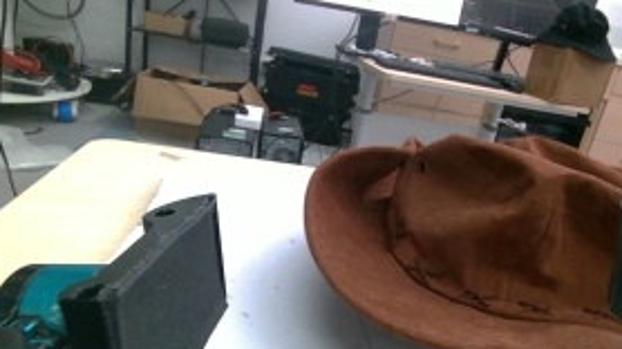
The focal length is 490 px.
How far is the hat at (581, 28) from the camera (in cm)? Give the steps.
True span ≈ 15.5 cm
Edge pixels: (576, 48), (588, 7)
Apparent span = √((588 − 576)² + (48 − 7)²) = 43 px
Depth = focal length × true span ÷ apparent span = 490 × 15.5 ÷ 43 = 176.6 cm
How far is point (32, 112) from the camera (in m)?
2.587
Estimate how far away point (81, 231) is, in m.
0.329
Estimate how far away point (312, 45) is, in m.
3.336
